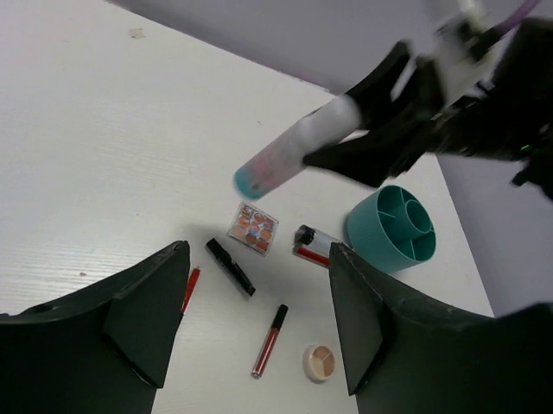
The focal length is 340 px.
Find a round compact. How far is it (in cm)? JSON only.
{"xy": [320, 362], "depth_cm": 48.2}
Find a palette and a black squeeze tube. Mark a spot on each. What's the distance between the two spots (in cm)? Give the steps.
Palette: at (254, 228), depth ~ 53.8 cm
Black squeeze tube: at (221, 254), depth ~ 47.7 cm
Difference in the image plane ~ 5.5 cm
Depth difference = 53.8 - 47.7 = 6.1 cm
Distance = sqrt(difference in the image plane**2 + depth difference**2) = sqrt(5.5**2 + 6.1**2) = 8.2 cm
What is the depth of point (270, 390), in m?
0.444
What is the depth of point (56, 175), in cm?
42.5
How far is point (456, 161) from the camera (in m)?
0.967
